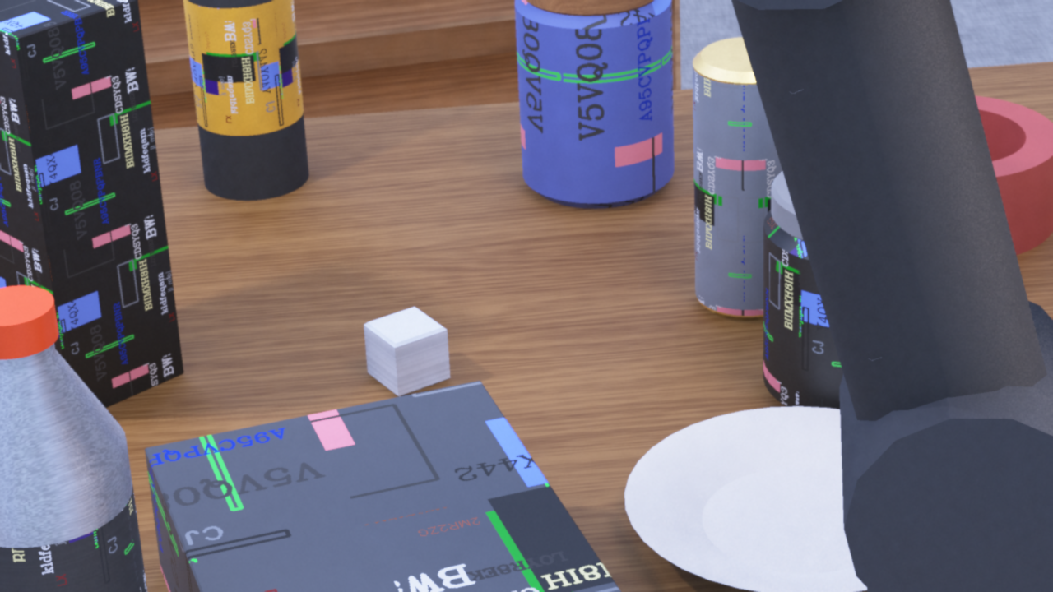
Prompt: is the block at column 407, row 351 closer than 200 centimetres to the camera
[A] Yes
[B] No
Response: A

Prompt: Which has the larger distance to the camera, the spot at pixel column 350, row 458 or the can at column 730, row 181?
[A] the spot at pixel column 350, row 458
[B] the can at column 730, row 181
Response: B

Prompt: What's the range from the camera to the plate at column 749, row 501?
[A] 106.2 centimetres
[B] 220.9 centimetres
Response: A

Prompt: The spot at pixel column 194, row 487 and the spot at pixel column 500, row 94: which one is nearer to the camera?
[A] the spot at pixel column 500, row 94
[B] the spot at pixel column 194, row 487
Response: B

